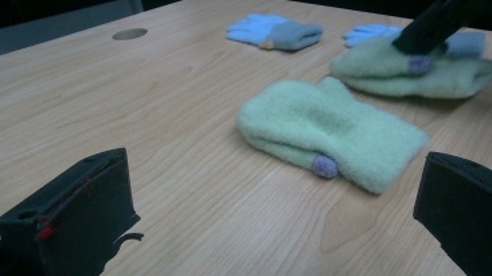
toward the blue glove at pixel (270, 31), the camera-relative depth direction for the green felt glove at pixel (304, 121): farther
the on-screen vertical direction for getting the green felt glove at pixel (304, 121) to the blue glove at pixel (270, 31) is up
